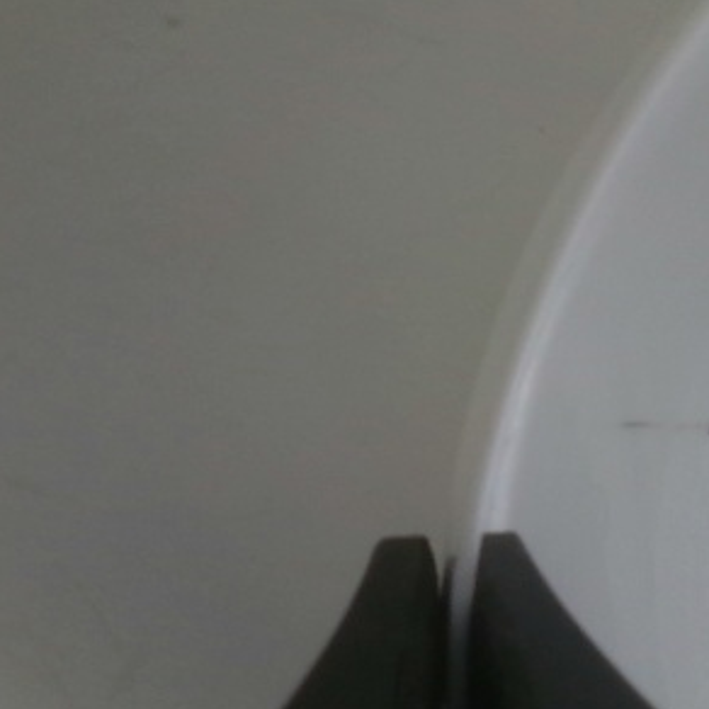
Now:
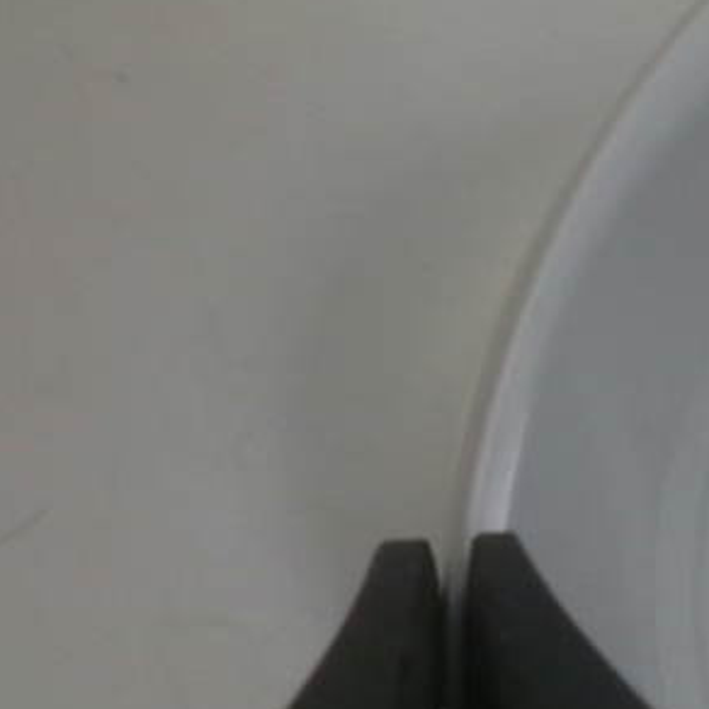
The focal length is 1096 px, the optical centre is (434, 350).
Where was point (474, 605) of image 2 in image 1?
on the gripper
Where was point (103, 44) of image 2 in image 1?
out of view
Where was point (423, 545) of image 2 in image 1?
on the gripper
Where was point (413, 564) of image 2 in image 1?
on the gripper
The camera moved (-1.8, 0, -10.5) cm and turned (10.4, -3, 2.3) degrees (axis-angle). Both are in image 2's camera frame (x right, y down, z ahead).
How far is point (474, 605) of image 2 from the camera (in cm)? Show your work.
In image 1: it moves with the camera, so can't triangulate
Estimated depth ≈ 10.0 cm
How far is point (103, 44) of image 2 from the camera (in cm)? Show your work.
In image 1: out of view, so can't triangulate
Estimated depth ≈ 23.6 cm
